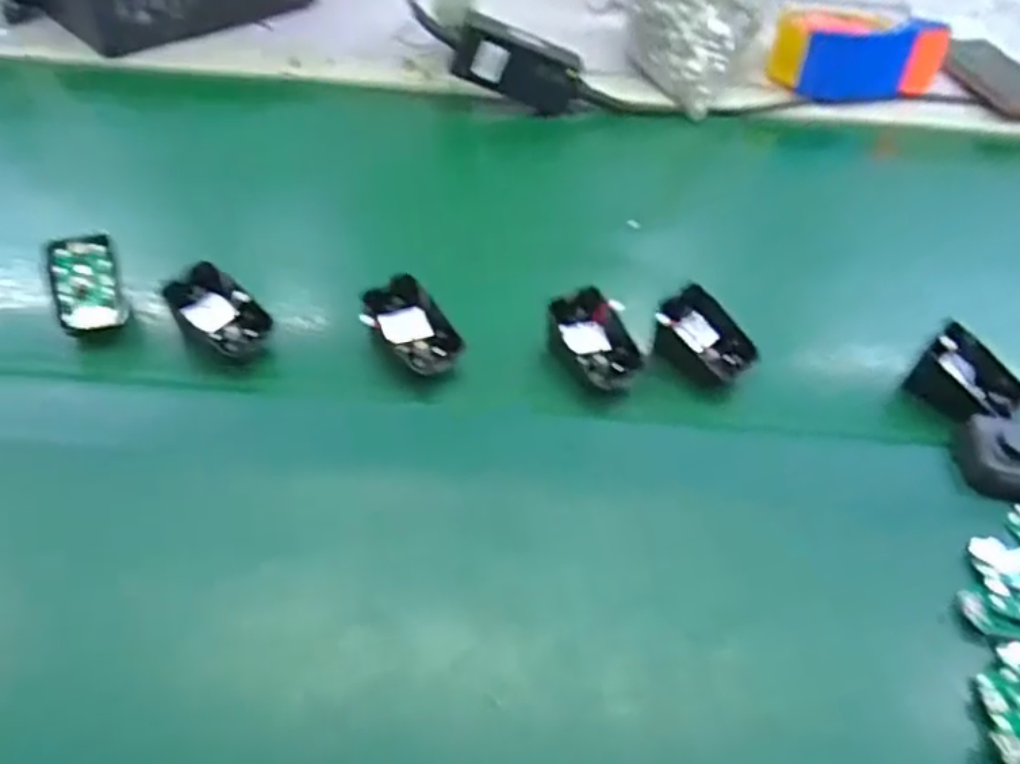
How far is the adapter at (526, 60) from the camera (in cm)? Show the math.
Endpoints: (456, 42), (578, 93)
Real span ≈ 11.9 cm
Span in pixels = sqrt((578 - 456)^2 + (93 - 42)^2) = 132 px
Focal length ≈ 800 px
Distance from the camera = focal length * real span / span in pixels = 800 * 11.9 / 132 = 72.1 cm
